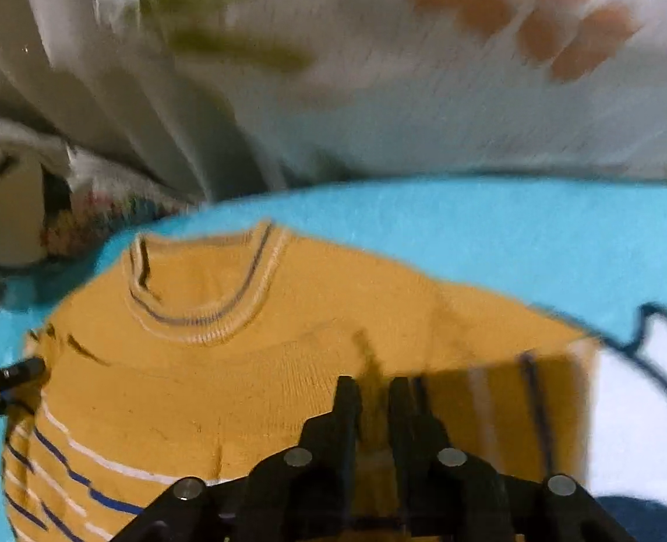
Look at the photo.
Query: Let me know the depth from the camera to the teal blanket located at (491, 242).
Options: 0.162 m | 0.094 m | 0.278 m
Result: 0.162 m
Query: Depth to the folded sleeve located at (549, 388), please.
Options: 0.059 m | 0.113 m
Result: 0.113 m
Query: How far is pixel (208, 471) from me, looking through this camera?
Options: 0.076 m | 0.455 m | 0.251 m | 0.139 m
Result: 0.139 m
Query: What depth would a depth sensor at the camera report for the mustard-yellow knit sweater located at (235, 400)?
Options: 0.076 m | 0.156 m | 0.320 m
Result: 0.156 m
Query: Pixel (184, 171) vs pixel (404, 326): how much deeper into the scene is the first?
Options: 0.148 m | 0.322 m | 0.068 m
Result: 0.148 m
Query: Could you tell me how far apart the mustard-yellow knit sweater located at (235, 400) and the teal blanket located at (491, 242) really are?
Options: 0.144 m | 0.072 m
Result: 0.144 m
